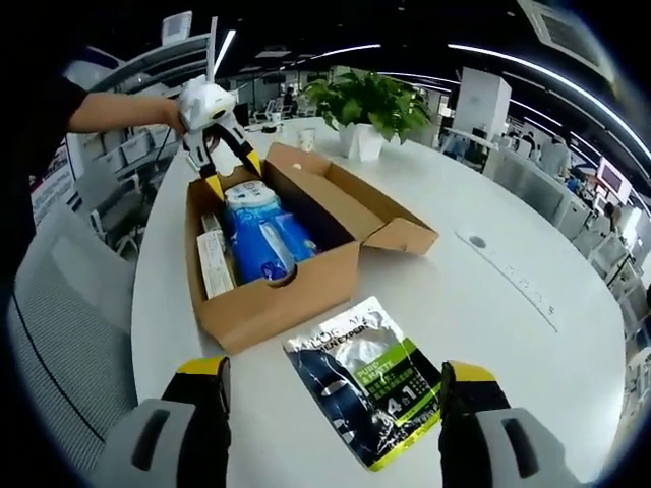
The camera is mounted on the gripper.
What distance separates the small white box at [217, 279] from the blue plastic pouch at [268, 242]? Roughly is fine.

7 cm

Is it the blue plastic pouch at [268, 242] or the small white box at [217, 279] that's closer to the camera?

The small white box

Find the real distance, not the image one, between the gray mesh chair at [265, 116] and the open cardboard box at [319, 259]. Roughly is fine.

549 cm

